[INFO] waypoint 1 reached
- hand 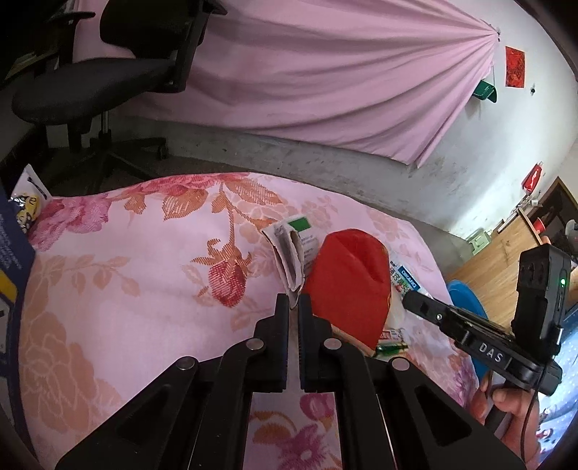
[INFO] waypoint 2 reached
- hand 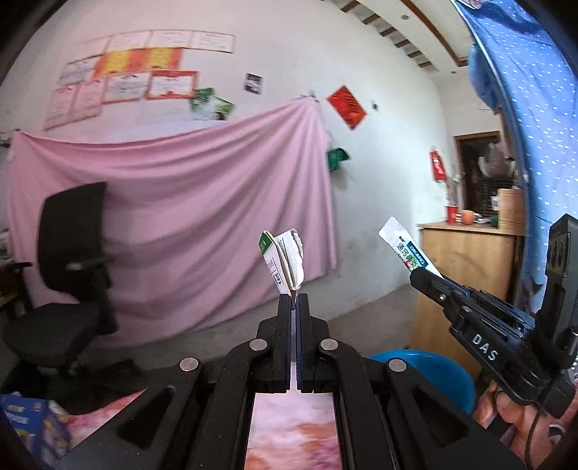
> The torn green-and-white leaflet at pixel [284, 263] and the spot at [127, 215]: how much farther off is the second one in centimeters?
about 62.4 cm
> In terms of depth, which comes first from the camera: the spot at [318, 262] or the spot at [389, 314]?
the spot at [318, 262]
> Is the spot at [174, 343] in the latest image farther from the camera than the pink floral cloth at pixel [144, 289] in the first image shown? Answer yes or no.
yes
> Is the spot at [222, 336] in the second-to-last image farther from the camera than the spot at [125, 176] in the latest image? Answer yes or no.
no
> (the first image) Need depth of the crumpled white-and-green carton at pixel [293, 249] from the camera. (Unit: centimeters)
about 14.3 cm
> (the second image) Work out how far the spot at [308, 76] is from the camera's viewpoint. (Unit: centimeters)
about 123.8 cm
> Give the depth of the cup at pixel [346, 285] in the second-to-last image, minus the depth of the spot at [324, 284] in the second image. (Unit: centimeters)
-128.4 cm
